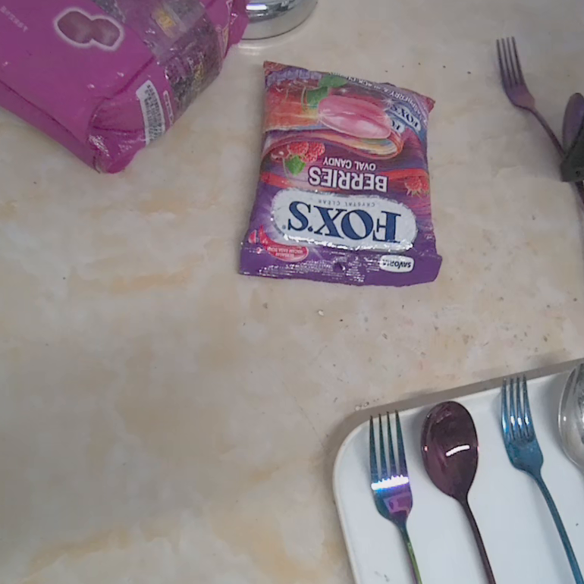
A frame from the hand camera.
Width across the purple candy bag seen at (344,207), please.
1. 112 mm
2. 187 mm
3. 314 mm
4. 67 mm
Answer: 1
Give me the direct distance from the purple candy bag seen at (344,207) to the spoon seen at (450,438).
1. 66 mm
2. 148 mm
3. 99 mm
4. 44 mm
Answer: 2
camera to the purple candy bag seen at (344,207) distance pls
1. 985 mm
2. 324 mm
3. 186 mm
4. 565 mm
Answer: 2
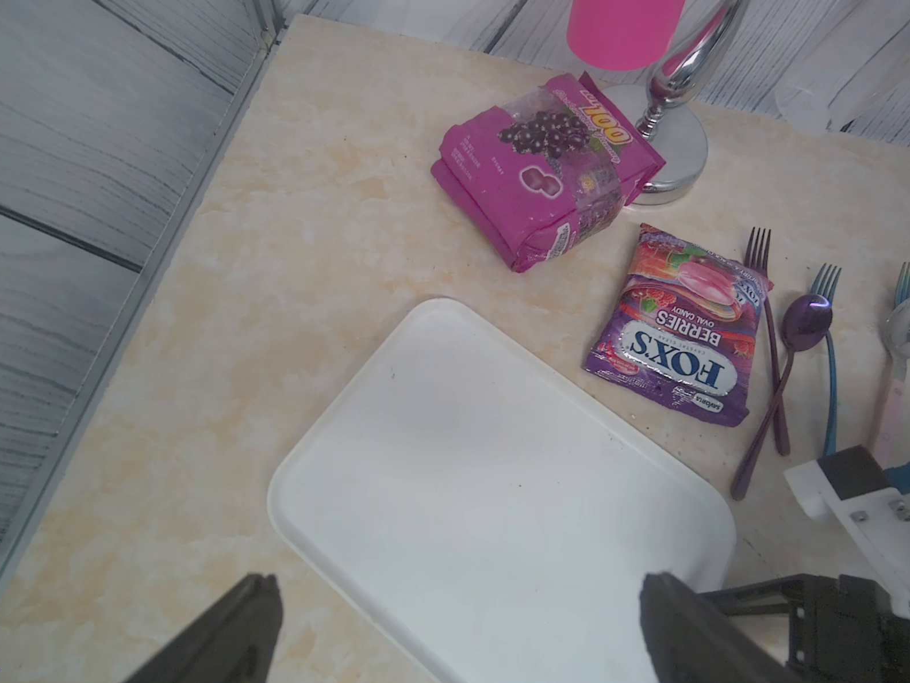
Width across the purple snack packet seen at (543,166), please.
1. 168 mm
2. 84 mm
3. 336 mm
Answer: 1
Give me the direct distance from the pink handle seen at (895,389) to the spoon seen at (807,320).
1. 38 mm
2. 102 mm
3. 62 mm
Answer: 2
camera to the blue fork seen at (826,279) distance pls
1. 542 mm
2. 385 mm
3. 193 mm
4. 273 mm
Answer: 2
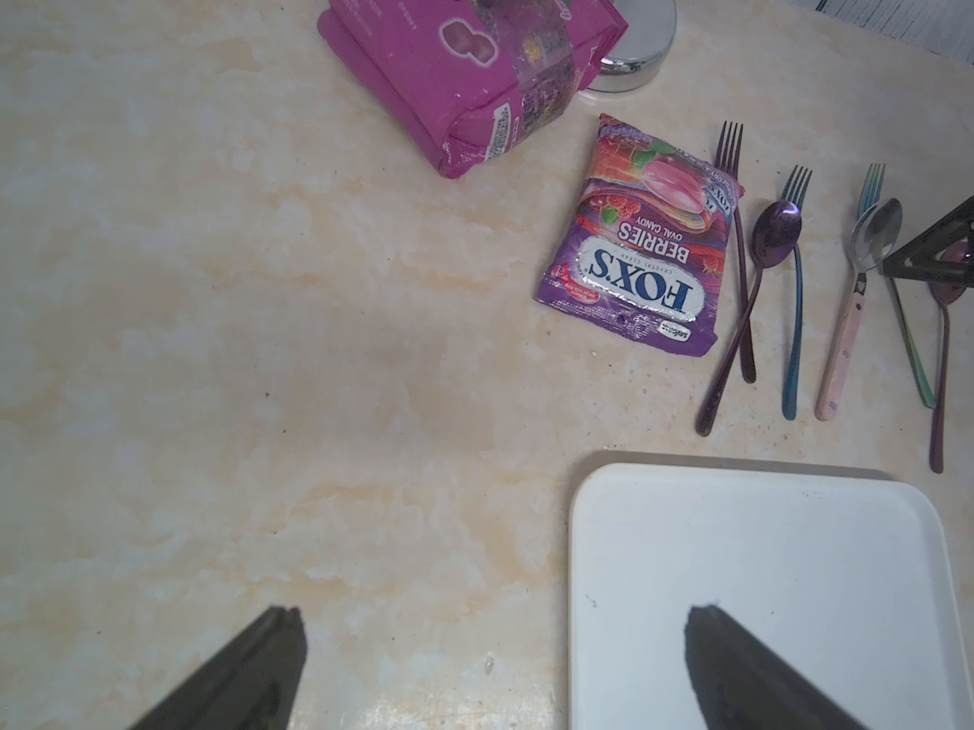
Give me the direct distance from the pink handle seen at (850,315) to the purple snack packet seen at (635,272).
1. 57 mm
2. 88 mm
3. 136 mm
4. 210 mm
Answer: 4
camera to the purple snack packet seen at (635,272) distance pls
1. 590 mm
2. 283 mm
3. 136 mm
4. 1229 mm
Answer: 2
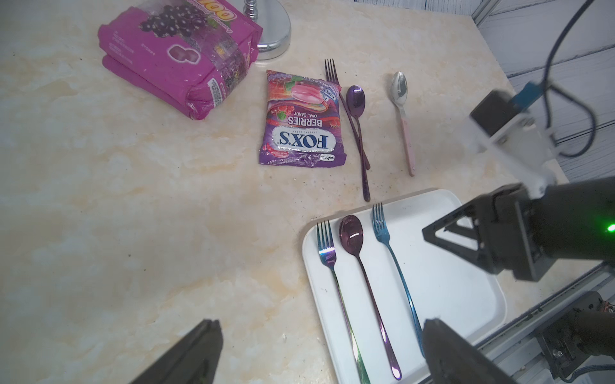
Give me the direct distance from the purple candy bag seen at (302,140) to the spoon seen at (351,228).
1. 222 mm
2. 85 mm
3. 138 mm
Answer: 3
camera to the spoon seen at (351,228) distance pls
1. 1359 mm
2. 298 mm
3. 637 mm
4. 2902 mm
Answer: 2
